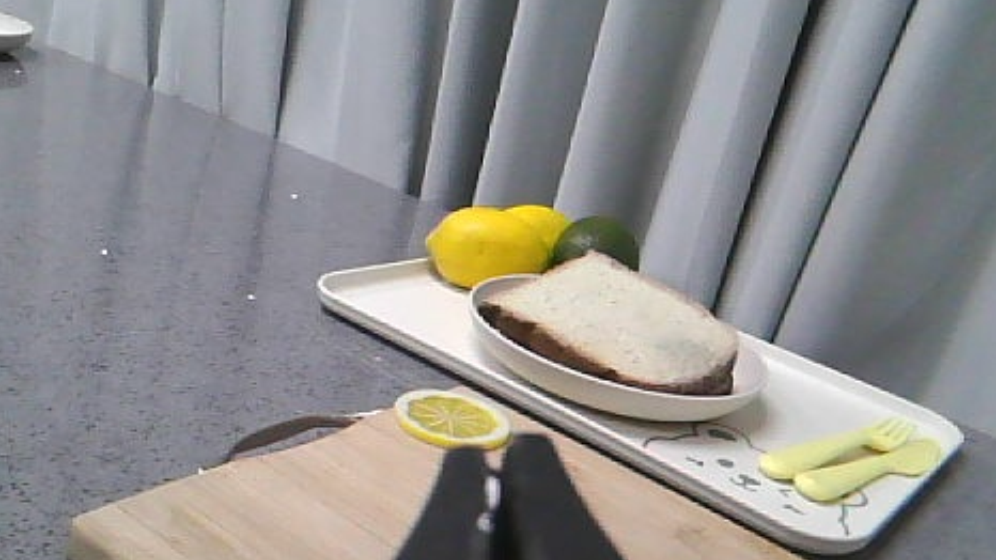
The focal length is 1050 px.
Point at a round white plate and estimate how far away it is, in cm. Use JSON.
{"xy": [597, 394], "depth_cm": 58.8}
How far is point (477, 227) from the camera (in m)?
0.761
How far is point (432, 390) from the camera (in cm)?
60.1
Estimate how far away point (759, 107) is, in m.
0.827
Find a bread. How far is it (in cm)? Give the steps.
Location: (608, 321)
Edge pixels: (525, 282), (731, 381)
Size in the image = √((731 - 525)² + (381 - 282)²) = 229 px
Physical size ≈ 14.1 cm
Depth = focal length × physical size / size in the image = 1050 × 14.1 / 229 = 64.7 cm
